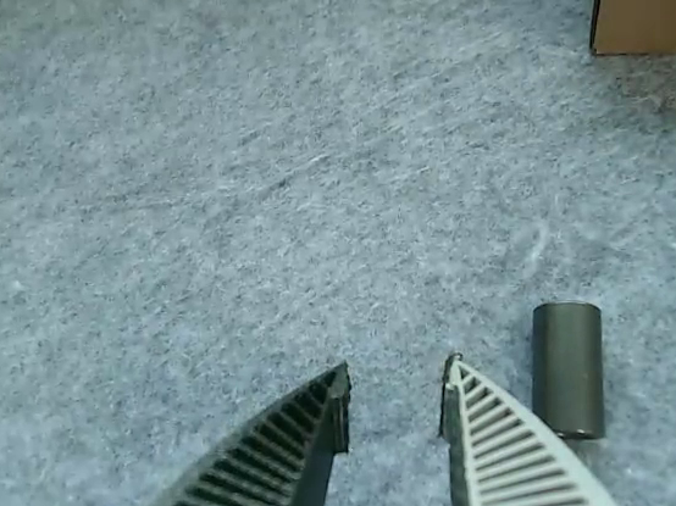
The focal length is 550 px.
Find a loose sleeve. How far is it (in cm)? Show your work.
Location: (568, 370)
Opposite edges: (568, 302), (568, 438)
Span in the image = 438 − 302 = 136 px
Real span ≈ 3.4 cm
Depth = focal length × real span ÷ span in the image = 550 × 3.4 ÷ 136 = 13.8 cm
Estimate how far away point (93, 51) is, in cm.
25.1
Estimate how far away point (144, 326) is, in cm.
19.2
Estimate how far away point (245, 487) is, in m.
0.090
